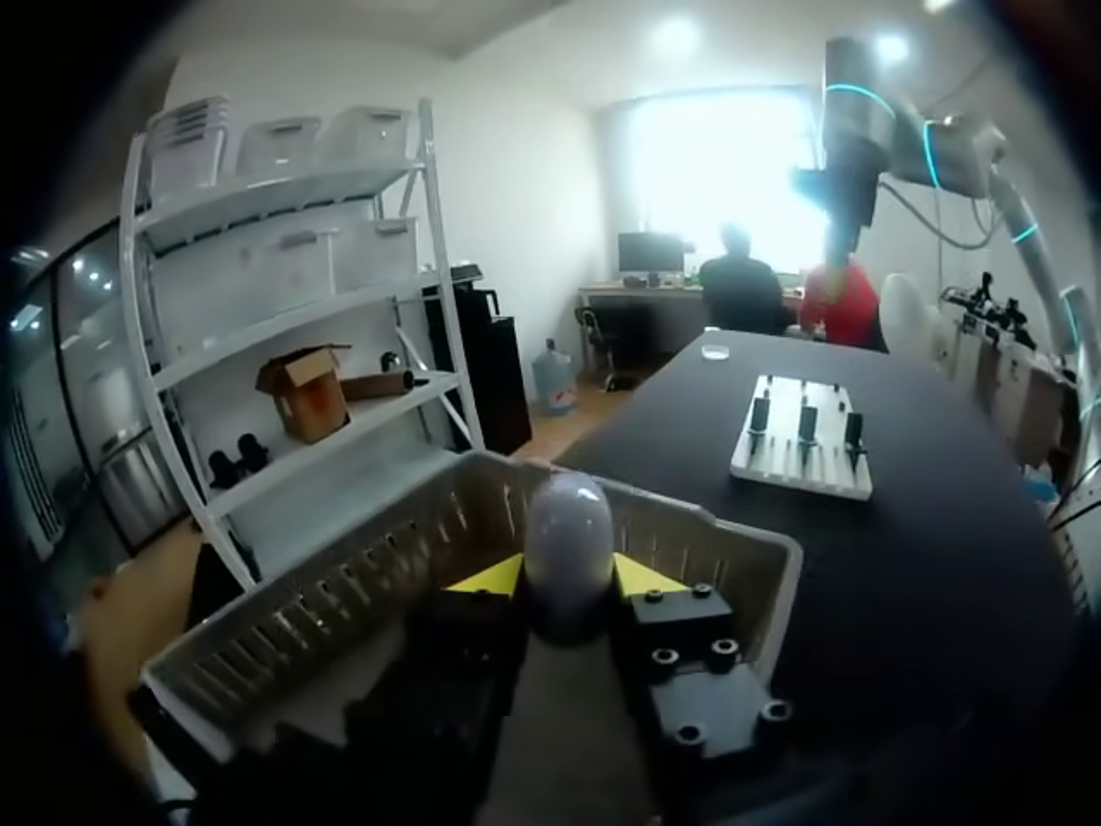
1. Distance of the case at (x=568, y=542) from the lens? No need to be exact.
The case at (x=568, y=542) sits about 4 inches away.
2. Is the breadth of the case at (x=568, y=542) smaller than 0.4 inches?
no
